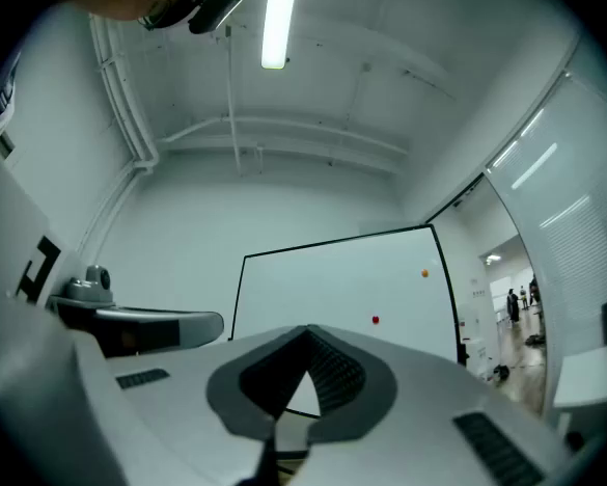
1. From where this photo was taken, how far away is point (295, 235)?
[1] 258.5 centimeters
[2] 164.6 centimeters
2
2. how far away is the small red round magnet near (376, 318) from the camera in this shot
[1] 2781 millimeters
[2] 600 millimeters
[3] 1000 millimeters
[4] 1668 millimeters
2
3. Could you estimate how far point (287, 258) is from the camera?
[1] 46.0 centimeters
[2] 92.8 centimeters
2
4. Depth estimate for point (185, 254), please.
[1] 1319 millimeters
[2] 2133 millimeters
1
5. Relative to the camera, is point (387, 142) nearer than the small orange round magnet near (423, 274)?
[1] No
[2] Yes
1
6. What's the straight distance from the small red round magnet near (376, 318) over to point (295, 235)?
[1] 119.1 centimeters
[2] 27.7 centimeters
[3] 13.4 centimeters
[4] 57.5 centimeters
1
